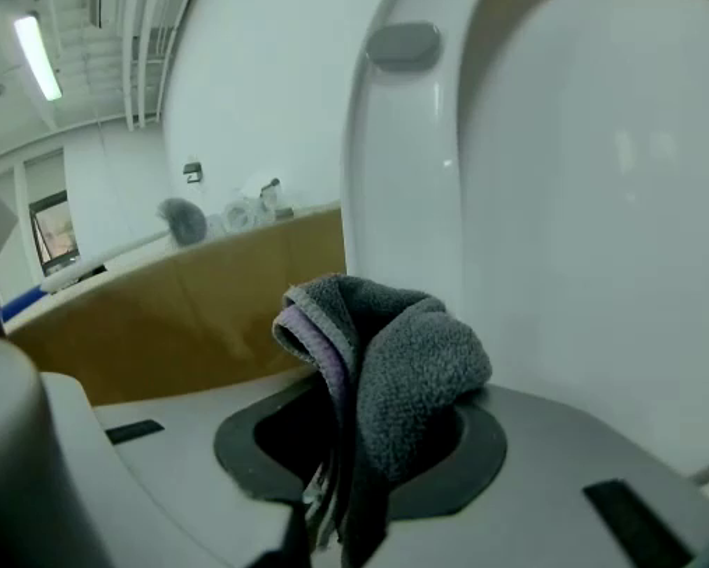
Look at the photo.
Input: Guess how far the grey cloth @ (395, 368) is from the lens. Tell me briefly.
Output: 7.1 cm, roughly.
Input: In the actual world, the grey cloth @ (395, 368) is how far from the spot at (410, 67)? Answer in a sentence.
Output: That's roughly 12.8 cm.
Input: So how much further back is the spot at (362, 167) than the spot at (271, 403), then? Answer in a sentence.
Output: It's 3.4 cm deeper.
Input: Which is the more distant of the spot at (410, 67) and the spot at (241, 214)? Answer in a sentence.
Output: The spot at (241, 214) sits farther back.
